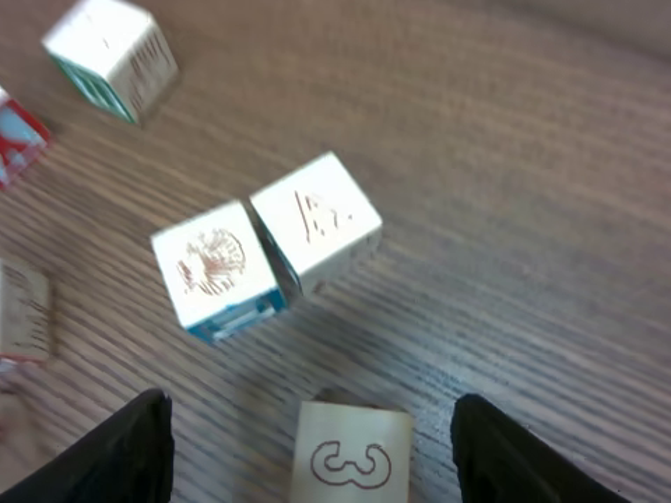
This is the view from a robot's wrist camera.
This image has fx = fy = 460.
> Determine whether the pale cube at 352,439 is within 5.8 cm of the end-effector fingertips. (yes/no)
yes
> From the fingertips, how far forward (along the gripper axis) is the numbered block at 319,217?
6 cm
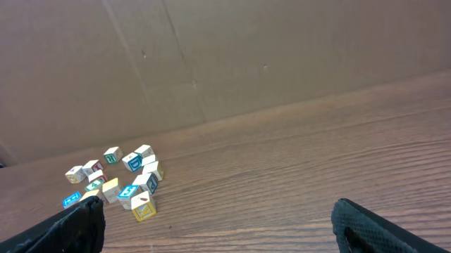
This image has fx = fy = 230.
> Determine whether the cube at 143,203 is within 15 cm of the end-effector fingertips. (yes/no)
no
